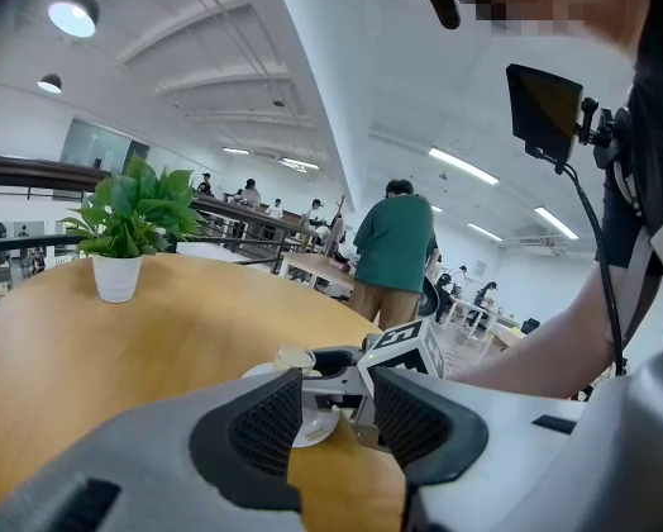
**Find the depth of the point at (220,309). Answer in centimetres. No need to be exact.**
Looking through the camera, the point at (220,309) is about 41 centimeters away.

**Find the depth of the point at (273,127). Answer in centimetres. No need to be exact.**
Looking through the camera, the point at (273,127) is about 420 centimeters away.

**Find the depth of the point at (496,186). Answer in centimetres. No need to be exact.**
Looking through the camera, the point at (496,186) is about 332 centimeters away.

**Find the depth of the point at (459,142). Answer in centimetres. No need to be exact.**
Looking through the camera, the point at (459,142) is about 277 centimeters away.

**Find the depth of the point at (361,103). Answer in centimetres. No need to be exact.**
Looking through the camera, the point at (361,103) is about 236 centimeters away.

**Find the depth of the point at (434,131). Answer in centimetres. No need to be exact.**
Looking through the camera, the point at (434,131) is about 282 centimeters away.

**Give an estimate of the distance between the point at (363,193) and the point at (459,142). Answer in centimetres. No need to be exact.**
Measured in 3D, the distance from the point at (363,193) to the point at (459,142) is 304 centimeters.

